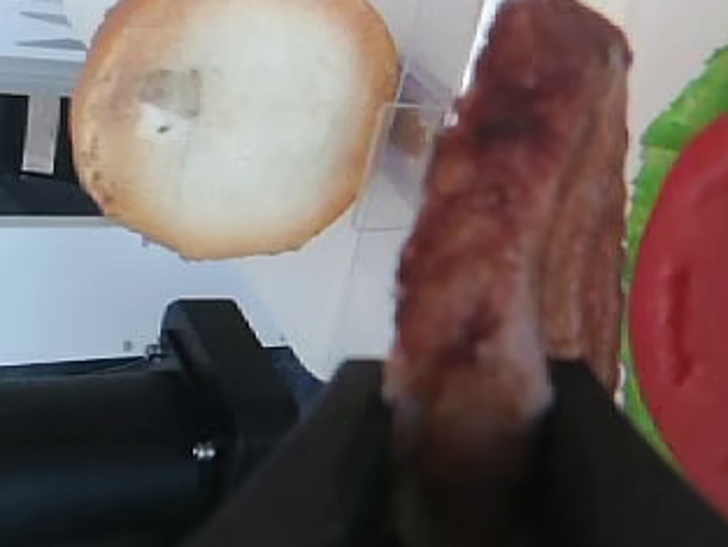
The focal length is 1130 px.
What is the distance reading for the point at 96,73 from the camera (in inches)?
12.20

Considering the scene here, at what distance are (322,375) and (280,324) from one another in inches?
1.57

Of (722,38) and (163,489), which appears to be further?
(163,489)

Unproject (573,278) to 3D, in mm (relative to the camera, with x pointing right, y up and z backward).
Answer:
(23, -1, -121)

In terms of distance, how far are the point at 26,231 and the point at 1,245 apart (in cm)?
2.2

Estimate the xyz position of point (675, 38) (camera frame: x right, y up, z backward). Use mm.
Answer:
(71, 54, -252)

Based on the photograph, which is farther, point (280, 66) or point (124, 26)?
point (280, 66)

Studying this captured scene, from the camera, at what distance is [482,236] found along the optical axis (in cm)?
10.2

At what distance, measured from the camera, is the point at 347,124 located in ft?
1.144

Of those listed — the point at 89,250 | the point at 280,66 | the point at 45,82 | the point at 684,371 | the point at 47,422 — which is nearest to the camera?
the point at 684,371

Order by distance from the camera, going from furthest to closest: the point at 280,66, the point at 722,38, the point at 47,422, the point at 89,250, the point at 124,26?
the point at 89,250
the point at 47,422
the point at 280,66
the point at 124,26
the point at 722,38

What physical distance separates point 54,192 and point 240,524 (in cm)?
146.6

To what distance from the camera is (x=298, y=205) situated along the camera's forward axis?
0.356m

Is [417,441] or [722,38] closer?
[417,441]

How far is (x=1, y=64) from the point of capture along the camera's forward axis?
1253 millimetres

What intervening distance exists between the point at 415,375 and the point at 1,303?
0.943 m

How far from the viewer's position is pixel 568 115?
0.369ft

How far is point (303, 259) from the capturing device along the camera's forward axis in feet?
1.387

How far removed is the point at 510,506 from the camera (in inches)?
4.13

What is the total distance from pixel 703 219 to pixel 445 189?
0.114 meters

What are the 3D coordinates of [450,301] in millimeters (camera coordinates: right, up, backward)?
(8, -2, -100)

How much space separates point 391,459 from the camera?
108mm
